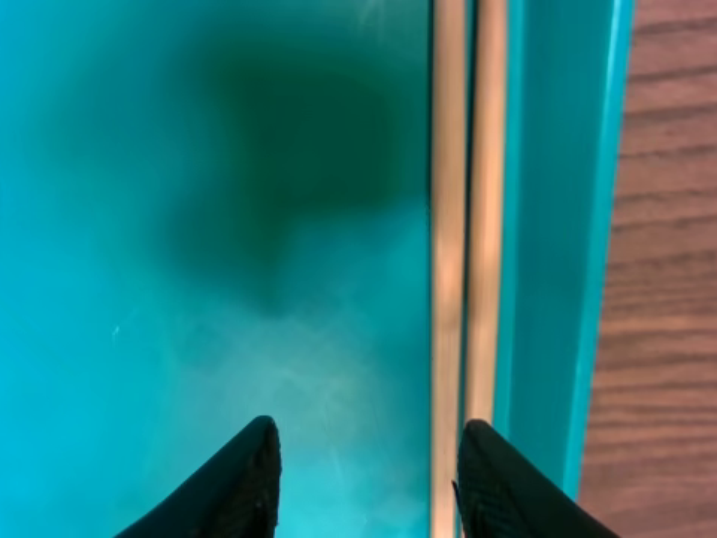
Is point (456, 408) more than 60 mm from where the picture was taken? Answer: Yes
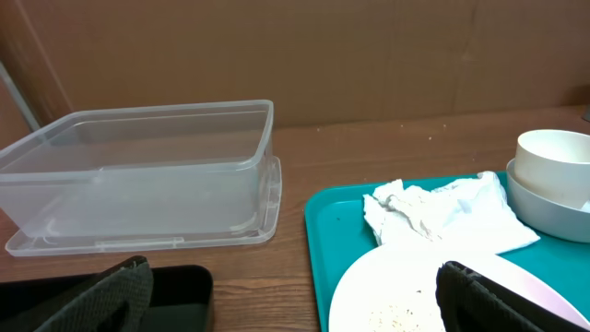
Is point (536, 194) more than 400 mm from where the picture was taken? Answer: No
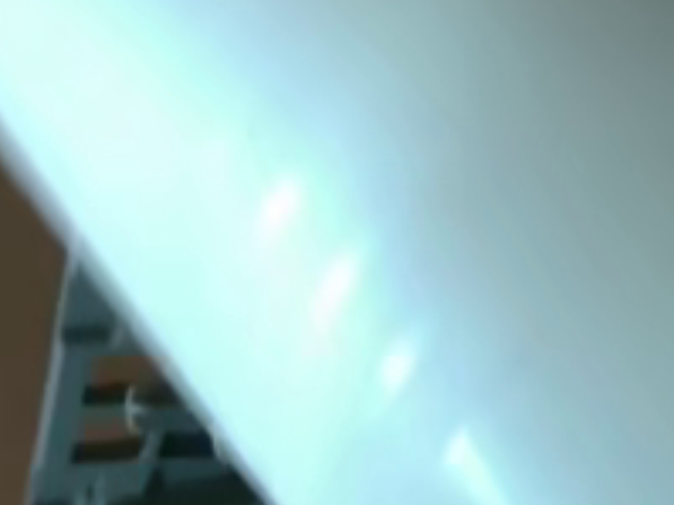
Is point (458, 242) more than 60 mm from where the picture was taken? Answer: Yes
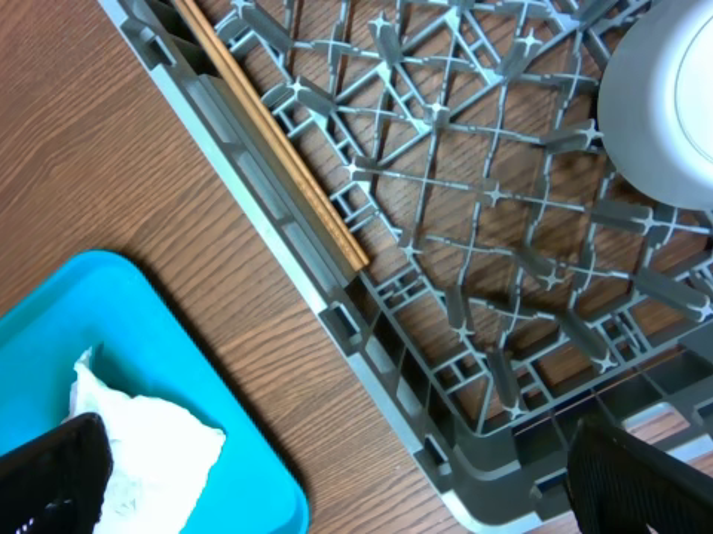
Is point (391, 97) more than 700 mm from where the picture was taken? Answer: No
